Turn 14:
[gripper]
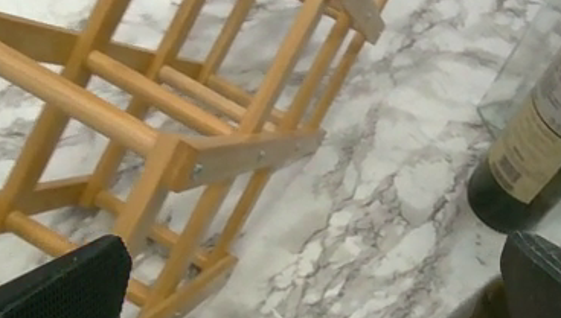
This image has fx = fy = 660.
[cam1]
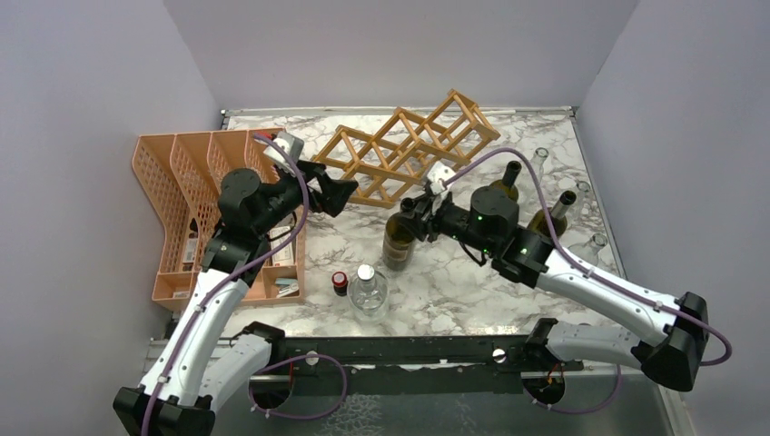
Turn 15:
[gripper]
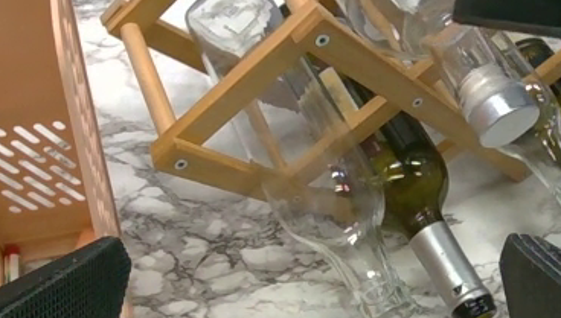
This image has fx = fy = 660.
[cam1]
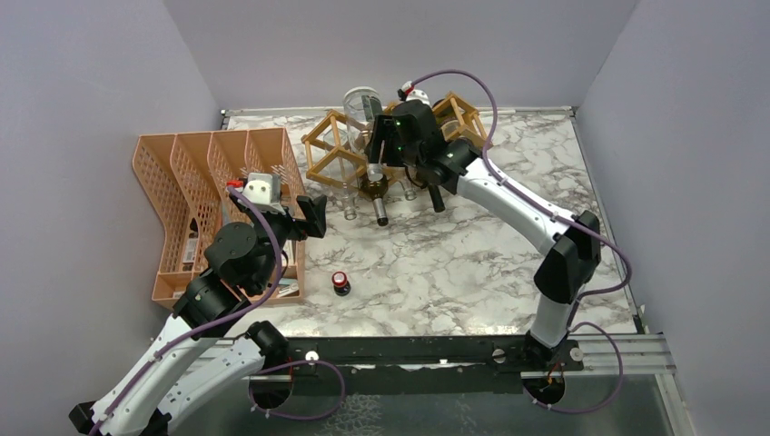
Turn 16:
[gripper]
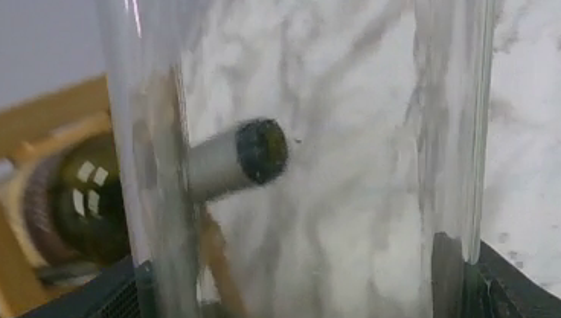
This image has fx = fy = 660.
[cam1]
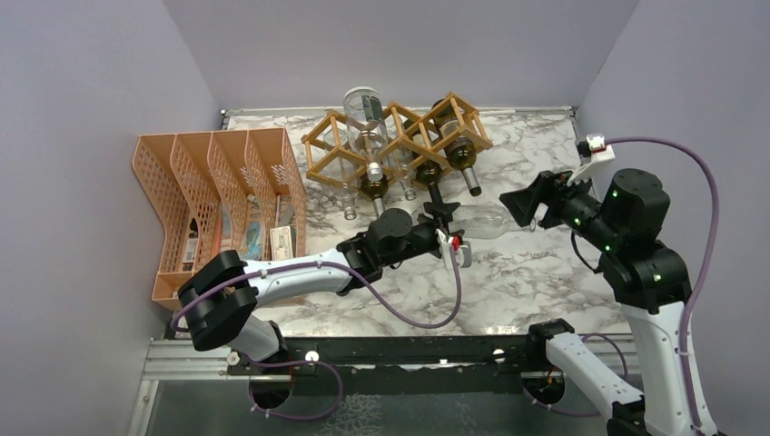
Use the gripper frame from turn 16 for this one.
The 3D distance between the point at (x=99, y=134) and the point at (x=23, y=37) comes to 0.354 meters.
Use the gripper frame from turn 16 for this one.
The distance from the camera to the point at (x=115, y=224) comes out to 0.336 meters.
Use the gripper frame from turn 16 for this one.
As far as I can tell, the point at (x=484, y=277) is 0.109 meters from the camera.
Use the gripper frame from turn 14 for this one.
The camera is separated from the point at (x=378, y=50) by 0.675 meters.
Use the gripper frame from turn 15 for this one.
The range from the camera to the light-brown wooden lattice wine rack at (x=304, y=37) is 0.331 meters.
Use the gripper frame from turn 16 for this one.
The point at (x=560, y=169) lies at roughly 0.343 meters from the camera.
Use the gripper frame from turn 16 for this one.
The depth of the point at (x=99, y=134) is 0.361 meters.
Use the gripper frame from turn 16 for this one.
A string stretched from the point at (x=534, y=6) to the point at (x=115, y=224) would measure 0.280 meters.
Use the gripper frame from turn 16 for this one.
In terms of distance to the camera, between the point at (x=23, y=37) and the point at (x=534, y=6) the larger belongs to the point at (x=23, y=37).
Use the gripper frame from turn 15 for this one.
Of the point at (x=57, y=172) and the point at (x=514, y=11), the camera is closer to the point at (x=514, y=11).
